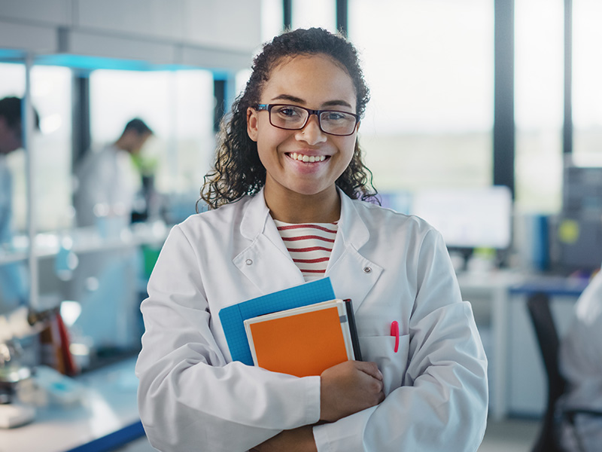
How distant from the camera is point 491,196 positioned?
4.02 meters

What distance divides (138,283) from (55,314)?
2.10 feet

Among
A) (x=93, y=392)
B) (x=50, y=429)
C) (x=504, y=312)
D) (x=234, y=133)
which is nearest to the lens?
(x=234, y=133)

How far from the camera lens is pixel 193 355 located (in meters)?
1.11

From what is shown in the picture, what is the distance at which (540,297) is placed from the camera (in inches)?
90.0

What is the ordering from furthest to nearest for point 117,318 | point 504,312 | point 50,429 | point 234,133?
point 504,312, point 117,318, point 50,429, point 234,133

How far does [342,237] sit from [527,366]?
9.00 feet

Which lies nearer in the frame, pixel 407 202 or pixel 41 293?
pixel 41 293

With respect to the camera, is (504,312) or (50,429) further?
(504,312)

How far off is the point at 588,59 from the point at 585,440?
106 inches

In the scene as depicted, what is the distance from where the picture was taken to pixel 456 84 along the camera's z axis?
4797mm

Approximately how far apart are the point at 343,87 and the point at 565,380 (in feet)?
5.04

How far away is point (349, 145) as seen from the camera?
1161 millimetres

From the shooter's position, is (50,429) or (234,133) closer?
(234,133)

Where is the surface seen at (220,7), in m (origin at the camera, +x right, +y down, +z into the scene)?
(-0.37, -0.99, 3.06)

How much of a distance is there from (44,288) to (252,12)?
5.51 feet

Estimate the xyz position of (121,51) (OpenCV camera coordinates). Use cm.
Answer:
(-67, -65, 252)

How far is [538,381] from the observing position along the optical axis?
3.58m

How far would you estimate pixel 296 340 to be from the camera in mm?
1080

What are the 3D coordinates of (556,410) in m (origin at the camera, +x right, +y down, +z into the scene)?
(0.84, 0.61, 2.21)

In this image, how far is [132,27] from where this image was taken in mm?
2574

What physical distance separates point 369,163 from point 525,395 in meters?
2.57

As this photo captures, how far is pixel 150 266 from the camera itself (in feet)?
9.52
